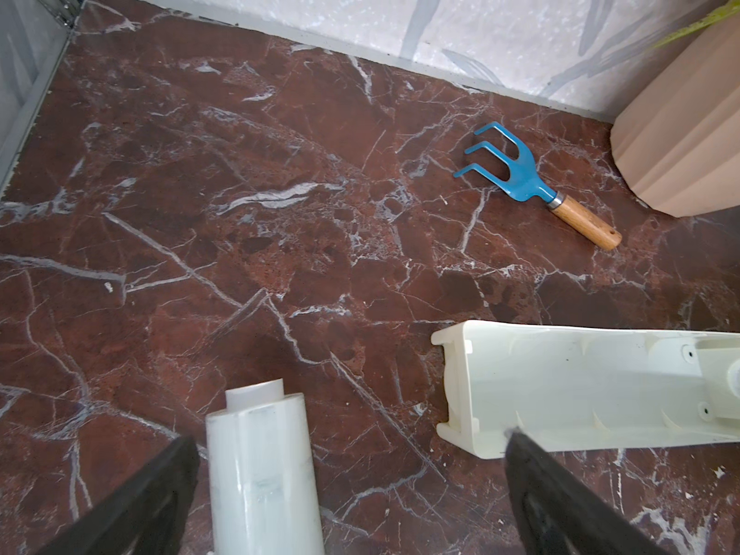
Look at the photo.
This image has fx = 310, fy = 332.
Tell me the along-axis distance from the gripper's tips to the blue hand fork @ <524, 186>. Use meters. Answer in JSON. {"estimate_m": 0.281}
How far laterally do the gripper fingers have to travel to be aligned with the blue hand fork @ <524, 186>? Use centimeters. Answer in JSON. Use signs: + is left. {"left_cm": -19.2}
